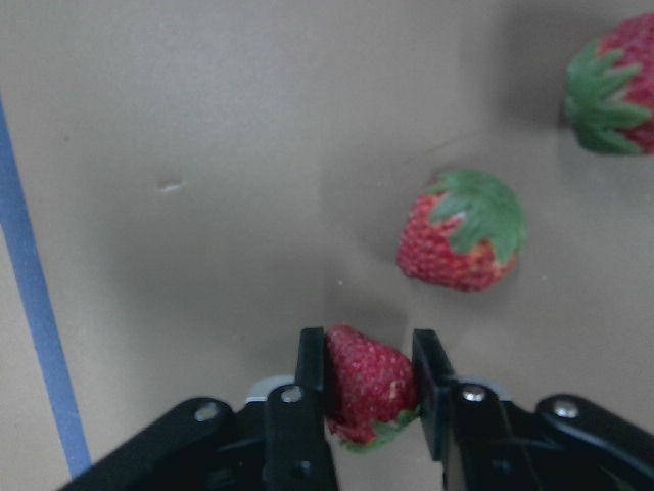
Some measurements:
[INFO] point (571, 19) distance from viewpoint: 122mm
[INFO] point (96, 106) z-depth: 133mm
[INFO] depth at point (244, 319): 158mm
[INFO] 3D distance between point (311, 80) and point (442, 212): 51mm
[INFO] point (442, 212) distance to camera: 116mm
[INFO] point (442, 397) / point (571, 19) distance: 101mm
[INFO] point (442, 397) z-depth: 119mm
